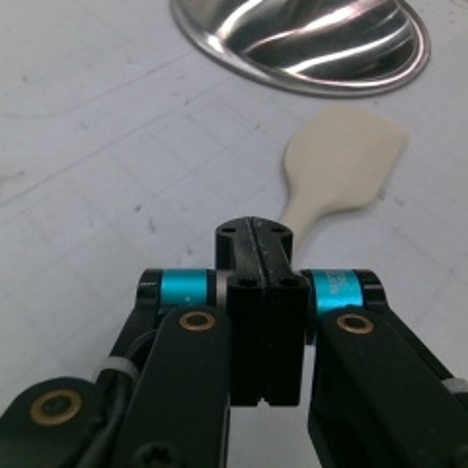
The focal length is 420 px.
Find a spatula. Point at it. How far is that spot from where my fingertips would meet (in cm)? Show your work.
Where the fingertips would meet: at (244, 262), depth ≈ 11.4 cm
Spatula: at (348, 145), depth ≈ 18.5 cm
Ahead = object depth − fingertip depth = 18.5 − 11.4 = 7.1 cm
Right of the fingertips ≈ 5.1 cm
Down from the fingertips ≈ -4.6 cm
Straight-line distance = √(ahead² + right² + down²) = √(7.1² + 5.1² + (-4.6)²) = 9.9 cm
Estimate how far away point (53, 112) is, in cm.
17.4
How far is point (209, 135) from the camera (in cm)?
17.8
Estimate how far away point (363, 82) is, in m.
0.206
